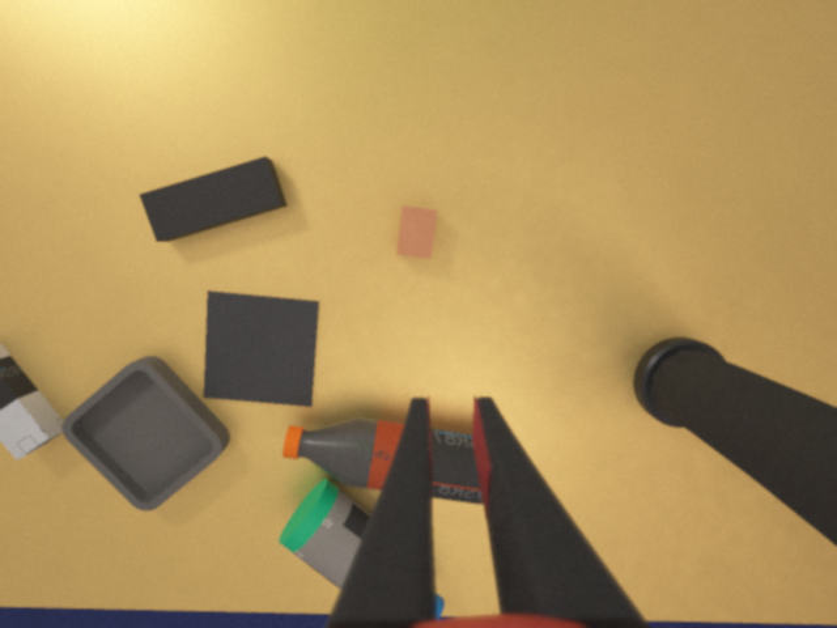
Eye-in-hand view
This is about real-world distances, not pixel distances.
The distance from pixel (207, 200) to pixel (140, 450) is 25.8 cm.
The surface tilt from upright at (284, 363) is 90°.
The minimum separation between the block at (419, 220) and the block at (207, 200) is 10.8 cm.
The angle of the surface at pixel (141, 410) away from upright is 90°.
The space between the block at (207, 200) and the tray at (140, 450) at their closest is 11.3 cm.
